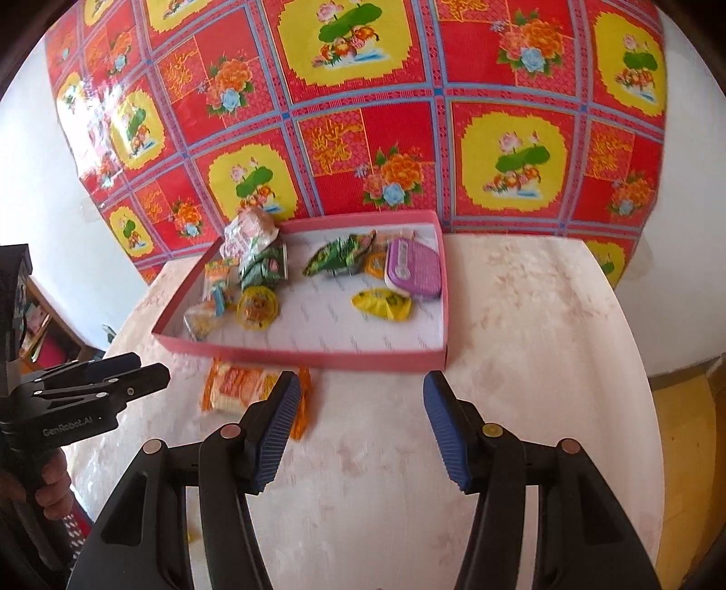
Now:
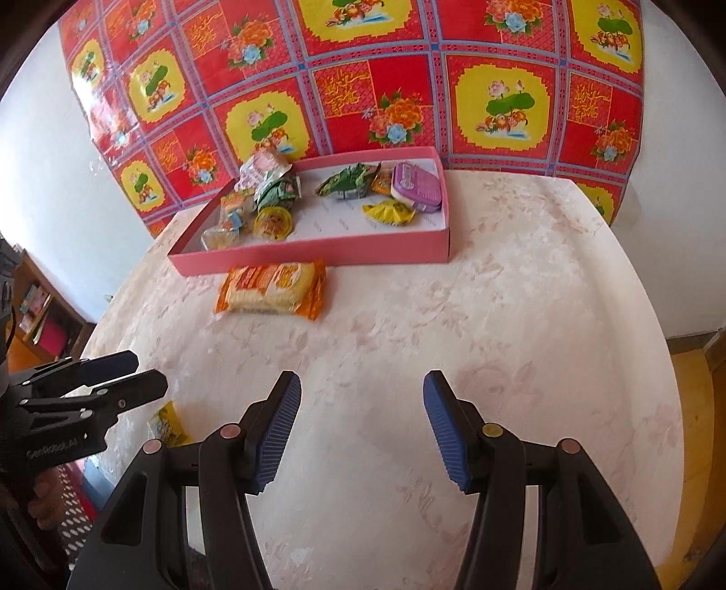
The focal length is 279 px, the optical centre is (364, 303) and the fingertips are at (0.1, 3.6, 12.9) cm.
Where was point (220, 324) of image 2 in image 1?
[207, 421]
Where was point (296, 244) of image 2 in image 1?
[278, 352]
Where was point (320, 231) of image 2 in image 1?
[307, 319]
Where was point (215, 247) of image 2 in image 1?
[199, 329]
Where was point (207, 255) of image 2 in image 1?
[189, 343]
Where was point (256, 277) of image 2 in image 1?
[238, 384]
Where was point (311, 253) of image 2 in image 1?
[295, 360]
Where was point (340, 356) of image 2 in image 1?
[326, 479]
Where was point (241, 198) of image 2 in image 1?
[224, 269]
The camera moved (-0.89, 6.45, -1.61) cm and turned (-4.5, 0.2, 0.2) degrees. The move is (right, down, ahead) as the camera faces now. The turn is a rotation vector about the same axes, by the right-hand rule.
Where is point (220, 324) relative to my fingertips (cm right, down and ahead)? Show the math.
In image 1: (207, 421)
Lens distortion: too large to triangulate
Depth ~ 20.9 cm
Right of the camera ~ -11.9 cm
Down from the camera ~ 1.7 cm
From the fingertips = (right, down, depth) - fingertips = (-11.9, 1.7, 20.9) - (0.1, 3.6, 12.9) = (-12.0, -1.9, 8.0) cm
Between the fingers? no
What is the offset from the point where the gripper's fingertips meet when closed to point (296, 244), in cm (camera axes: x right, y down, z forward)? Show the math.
In image 1: (278, 352)
Lens distortion: small
Corrected for the turn = (278, 352) rotated by (4.5, -0.2, -0.2) degrees = (278, 330)
Shift in y = 330 - 244 = 86 px
Pixels from centre = 330 - 303 = 27 px
Depth = (focal length * move down - pixels from centre * move ahead) / shift = (279 * 6.45 - 27 * (-1.61)) / 86 = (1799.55 - (-43.47)) / 86 = 1843.02 / 86 = 21.4 cm
Right of the camera ~ -5.4 cm
Down from the camera ~ -4.7 cm
From the fingertips = (right, down, depth) - fingertips = (-5.4, -4.7, 21.4) - (0.1, 3.6, 12.9) = (-5.5, -8.3, 8.5) cm
Between the fingers? no
